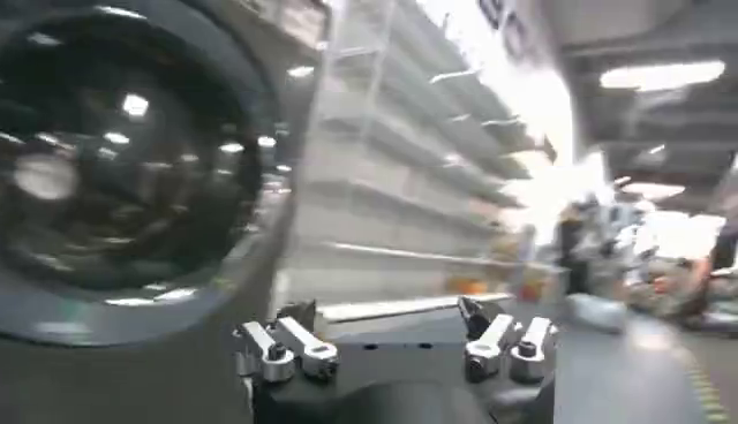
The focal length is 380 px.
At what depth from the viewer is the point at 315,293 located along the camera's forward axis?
1.965 metres

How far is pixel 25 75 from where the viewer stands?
49.0 cm

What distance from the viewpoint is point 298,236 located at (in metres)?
1.830

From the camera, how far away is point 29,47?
48.2 centimetres

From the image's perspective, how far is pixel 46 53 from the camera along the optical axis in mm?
499
